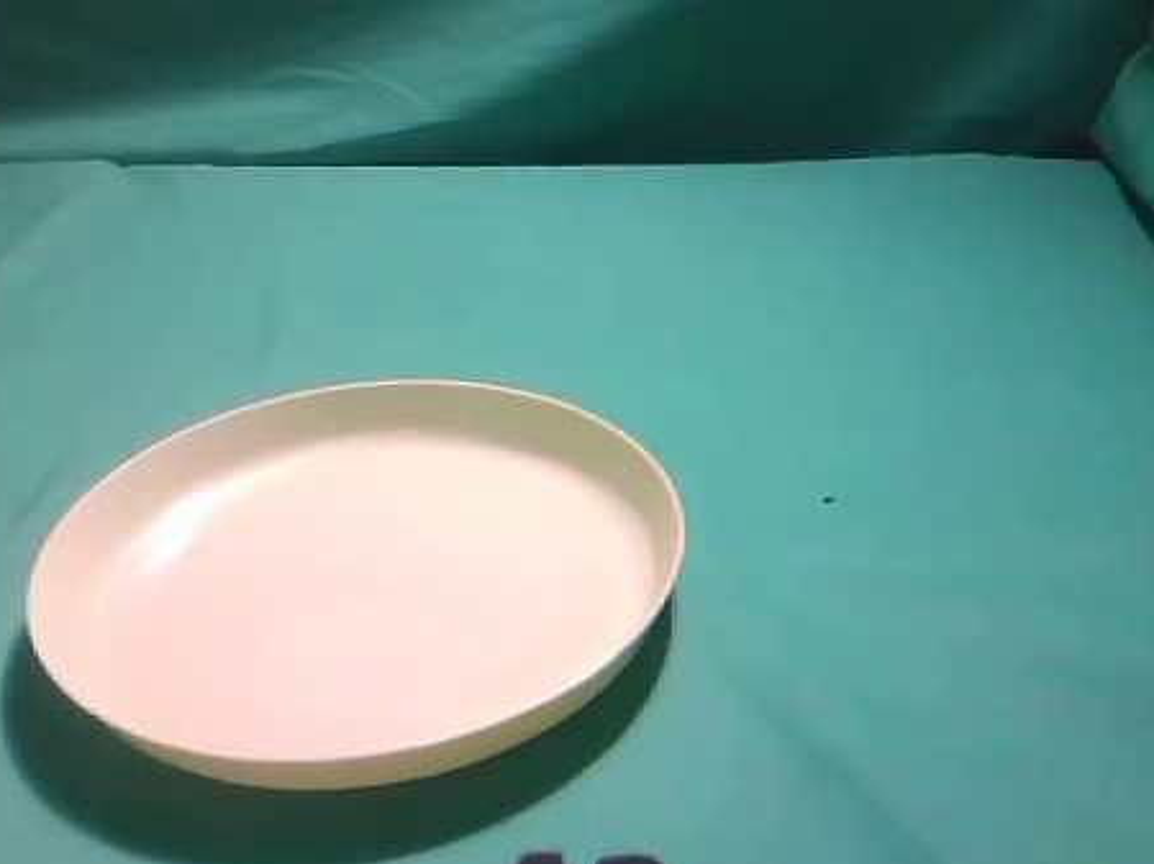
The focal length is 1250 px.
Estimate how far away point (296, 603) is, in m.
0.378
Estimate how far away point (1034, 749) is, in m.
0.319
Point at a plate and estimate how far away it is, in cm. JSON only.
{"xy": [357, 580], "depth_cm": 38.5}
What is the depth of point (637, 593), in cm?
36.9
